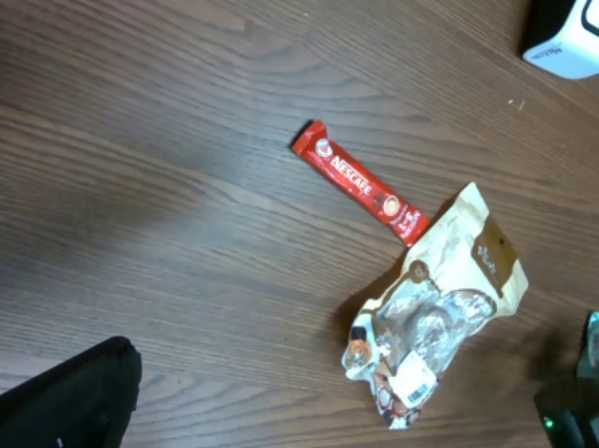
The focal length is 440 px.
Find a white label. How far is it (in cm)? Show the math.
Pixel: (414, 380)
Opposite edges: (397, 395), (426, 366)
Apparent span = sqrt((426 - 397)**2 + (395 - 366)**2) = 41 px
Actual span ~ 3.8 cm
Depth = focal length * actual span / apparent span = 440 * 3.8 / 41 = 40.8 cm
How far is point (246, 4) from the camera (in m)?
0.335
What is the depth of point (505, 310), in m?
0.478
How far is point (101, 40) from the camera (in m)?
0.297
